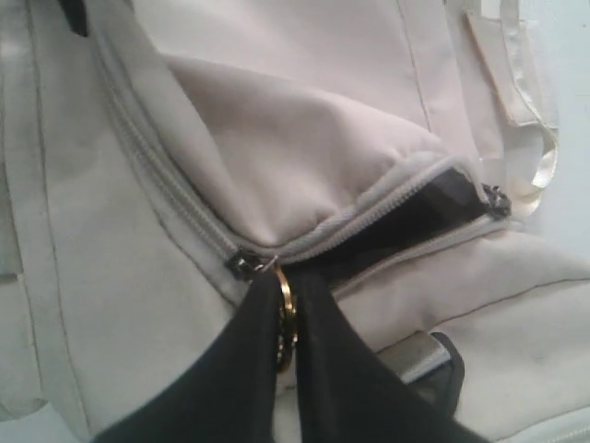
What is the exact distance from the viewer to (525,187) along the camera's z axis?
1.293 ft

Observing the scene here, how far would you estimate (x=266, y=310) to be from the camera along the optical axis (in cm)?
9.7

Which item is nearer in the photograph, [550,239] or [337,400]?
[337,400]

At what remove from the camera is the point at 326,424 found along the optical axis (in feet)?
0.20

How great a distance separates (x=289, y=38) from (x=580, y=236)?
1.173ft

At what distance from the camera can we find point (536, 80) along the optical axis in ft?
1.45

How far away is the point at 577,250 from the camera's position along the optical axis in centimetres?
44.1

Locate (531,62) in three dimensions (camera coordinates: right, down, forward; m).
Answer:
(0.231, -0.137, 0.447)

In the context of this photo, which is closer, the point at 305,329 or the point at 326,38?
the point at 305,329

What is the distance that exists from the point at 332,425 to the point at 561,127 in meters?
0.48

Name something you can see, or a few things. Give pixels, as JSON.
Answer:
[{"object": "dark metal zip slider", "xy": [244, 263]}]

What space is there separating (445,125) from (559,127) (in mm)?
229

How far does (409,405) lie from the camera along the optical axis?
6.8 centimetres

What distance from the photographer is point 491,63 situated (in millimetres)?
402

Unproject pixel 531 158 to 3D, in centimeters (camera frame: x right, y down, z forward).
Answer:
(21.4, -4.0, 41.3)

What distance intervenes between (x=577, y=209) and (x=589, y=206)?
0.055ft

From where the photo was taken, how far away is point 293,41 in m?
0.26

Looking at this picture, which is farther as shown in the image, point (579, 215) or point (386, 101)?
point (579, 215)
